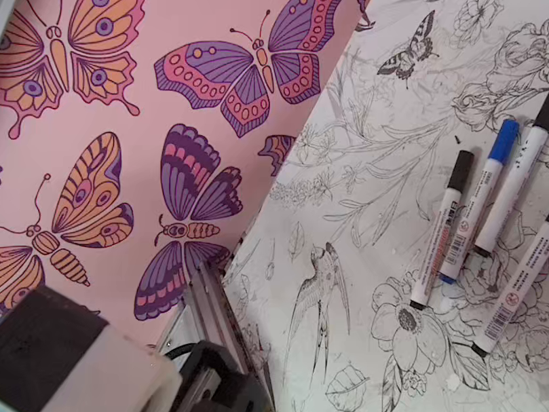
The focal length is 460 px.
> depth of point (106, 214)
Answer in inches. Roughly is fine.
27in
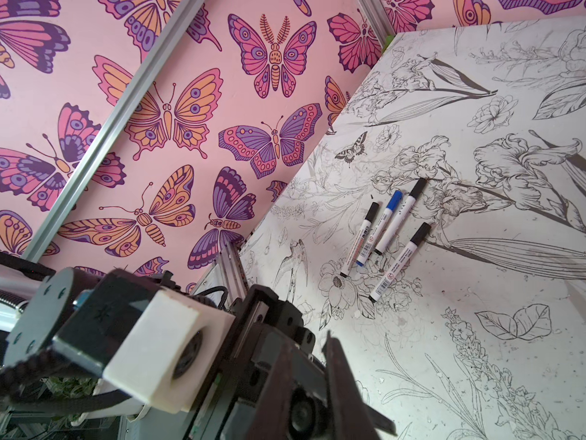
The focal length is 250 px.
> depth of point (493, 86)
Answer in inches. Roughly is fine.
15in
